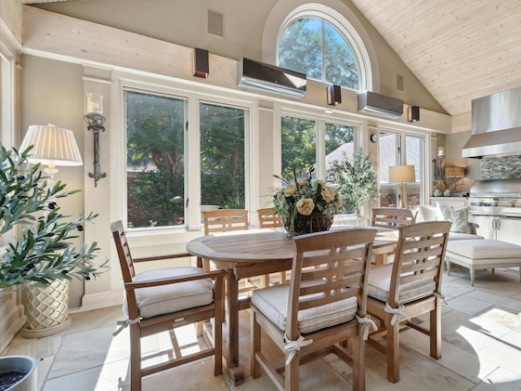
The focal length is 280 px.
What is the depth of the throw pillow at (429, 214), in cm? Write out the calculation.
Endpoints: (419, 213), (438, 213)
Actual span: about 30.9 cm
Span in the image = 438 - 419 = 19 px
Distance from the camera = focal length * actual span / span in the image = 280 * 30.9 / 19 = 455.4 cm
